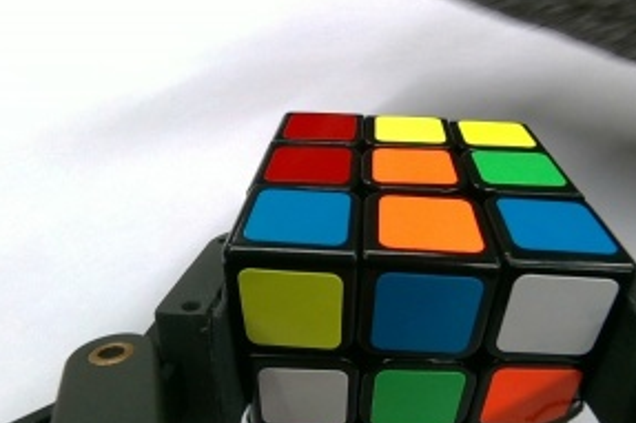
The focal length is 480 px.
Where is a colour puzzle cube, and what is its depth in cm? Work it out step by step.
Pixel: (428, 264)
Endpoints: (229, 290), (607, 312)
Span in the image = √((607 - 229)² + (312 - 290)²) = 379 px
Real span ≈ 4.9 cm
Depth = focal length · real span / span in the image = 480 · 4.9 / 379 = 6.2 cm
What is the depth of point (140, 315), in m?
0.14
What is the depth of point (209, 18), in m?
0.26
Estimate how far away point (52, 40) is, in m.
0.24
